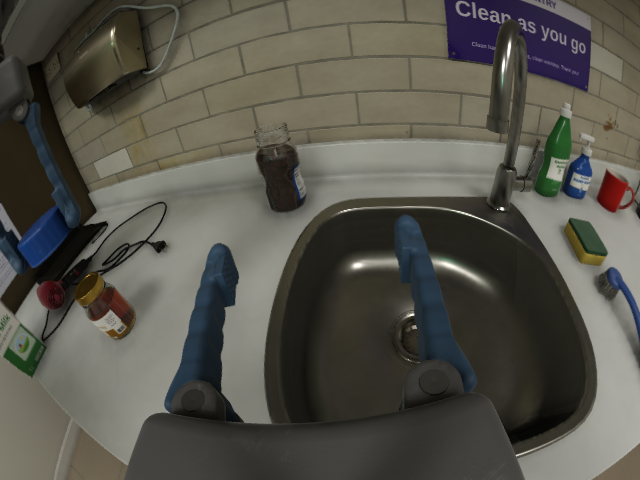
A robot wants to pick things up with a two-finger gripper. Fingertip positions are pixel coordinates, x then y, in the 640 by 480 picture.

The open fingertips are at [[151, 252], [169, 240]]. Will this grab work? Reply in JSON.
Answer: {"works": true}

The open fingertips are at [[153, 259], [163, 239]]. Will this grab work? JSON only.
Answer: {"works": true}

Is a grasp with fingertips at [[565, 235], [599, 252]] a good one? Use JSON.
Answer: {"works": true}

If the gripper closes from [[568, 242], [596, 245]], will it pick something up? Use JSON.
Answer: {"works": true}

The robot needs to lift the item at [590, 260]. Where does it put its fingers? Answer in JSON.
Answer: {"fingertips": [[573, 252], [605, 265]]}

